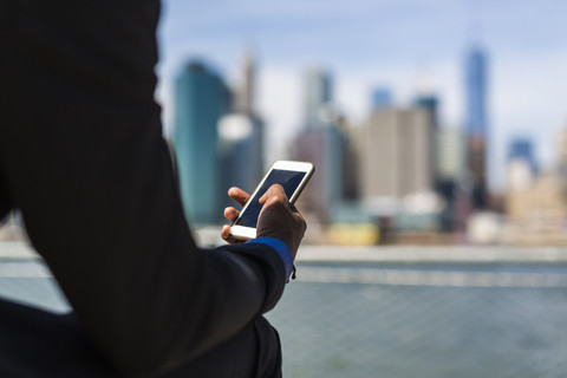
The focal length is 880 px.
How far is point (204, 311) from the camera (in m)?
0.777
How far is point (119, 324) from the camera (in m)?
0.739
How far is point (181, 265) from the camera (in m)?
0.762
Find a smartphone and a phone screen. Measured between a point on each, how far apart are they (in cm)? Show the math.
Smartphone: at (273, 176), depth ≈ 111.8 cm
Phone screen: at (269, 181), depth ≈ 111.1 cm
Offset across the image ≈ 0.8 cm
Depth offset = 111.8 − 111.1 = 0.7 cm
Total distance = √(offset across the image² + depth offset²) = √(0.8² + 0.7²) = 1.1 cm
